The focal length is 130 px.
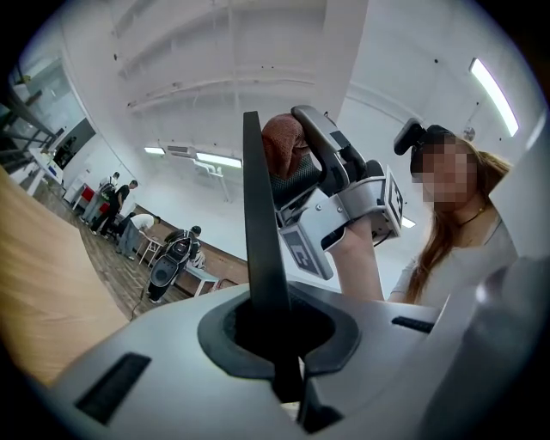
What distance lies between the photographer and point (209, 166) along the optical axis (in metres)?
2.813

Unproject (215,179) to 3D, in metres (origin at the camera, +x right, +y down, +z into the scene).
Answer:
(-1.544, -1.069, 3.199)

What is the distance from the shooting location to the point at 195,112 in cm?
230.9

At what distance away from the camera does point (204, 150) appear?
325.2 centimetres

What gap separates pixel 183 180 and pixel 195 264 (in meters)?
3.369

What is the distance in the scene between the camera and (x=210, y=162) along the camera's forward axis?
2.782 metres

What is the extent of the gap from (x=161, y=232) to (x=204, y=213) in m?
1.652

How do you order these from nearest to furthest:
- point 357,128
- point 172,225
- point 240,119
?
point 357,128
point 240,119
point 172,225

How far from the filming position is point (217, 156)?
2.574 meters

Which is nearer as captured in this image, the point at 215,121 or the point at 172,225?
the point at 215,121

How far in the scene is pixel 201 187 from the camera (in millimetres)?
4278

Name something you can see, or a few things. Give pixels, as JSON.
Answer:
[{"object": "cloth", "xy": [288, 145]}]

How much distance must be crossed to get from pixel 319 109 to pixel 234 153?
2865 mm

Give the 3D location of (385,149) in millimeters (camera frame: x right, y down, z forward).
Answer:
(2061, -1304, 1795)

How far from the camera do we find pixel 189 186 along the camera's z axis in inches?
168.33

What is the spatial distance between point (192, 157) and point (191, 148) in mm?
234

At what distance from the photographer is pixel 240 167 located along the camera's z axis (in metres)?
2.655

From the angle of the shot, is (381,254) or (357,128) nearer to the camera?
(357,128)
